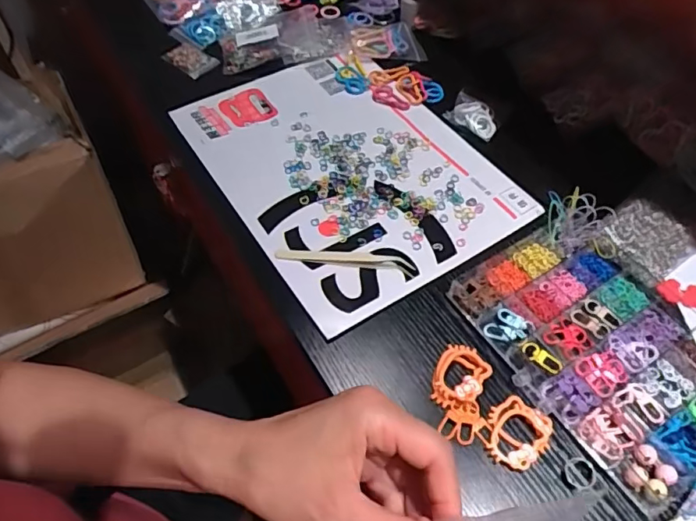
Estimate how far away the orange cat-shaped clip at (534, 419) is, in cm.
38.2
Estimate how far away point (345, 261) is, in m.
0.464
